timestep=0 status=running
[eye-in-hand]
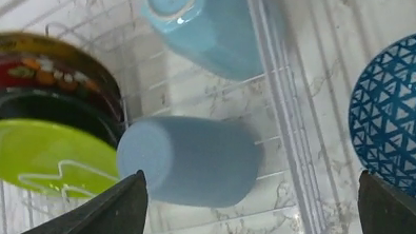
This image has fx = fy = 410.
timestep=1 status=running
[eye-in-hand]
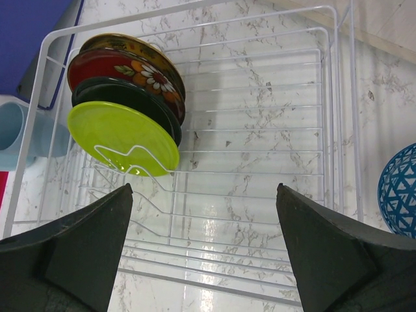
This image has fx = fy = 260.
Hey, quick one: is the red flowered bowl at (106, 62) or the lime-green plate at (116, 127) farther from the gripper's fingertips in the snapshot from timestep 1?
red flowered bowl
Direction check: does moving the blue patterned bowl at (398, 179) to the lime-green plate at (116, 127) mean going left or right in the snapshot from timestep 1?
left
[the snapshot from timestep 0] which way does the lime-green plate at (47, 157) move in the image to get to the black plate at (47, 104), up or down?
up
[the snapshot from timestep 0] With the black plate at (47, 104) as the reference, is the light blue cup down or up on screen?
up
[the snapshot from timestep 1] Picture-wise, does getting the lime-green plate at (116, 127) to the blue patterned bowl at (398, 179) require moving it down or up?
down
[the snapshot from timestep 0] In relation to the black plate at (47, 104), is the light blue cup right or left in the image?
right
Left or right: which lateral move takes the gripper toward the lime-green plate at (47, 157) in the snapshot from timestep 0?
left
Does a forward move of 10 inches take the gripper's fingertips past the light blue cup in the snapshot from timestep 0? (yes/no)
Yes
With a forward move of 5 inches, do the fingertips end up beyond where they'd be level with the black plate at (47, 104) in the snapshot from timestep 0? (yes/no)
No
